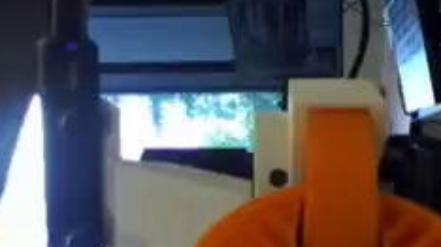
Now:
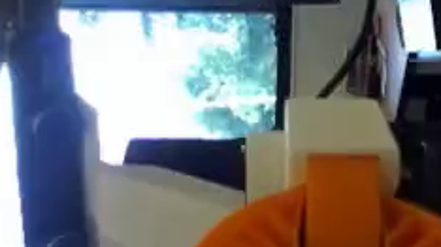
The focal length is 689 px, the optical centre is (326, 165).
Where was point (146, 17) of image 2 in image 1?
[156, 105]
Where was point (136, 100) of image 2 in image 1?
hidden
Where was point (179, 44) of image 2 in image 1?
[189, 124]
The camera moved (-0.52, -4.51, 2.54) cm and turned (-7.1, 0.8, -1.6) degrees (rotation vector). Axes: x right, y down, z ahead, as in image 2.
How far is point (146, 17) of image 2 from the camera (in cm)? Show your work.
In image 1: (156, 105)
Lens distortion: small
Corrected for the turn = (156, 105) rotated by (7.1, -0.8, 1.6) degrees = (145, 12)
Parallax in y = 12 − 17 = -5 px, too small to triangulate
Depth ≈ 271.8 cm
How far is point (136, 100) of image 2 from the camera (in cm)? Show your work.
In image 1: hidden, so can't triangulate
Depth ≈ 262.7 cm
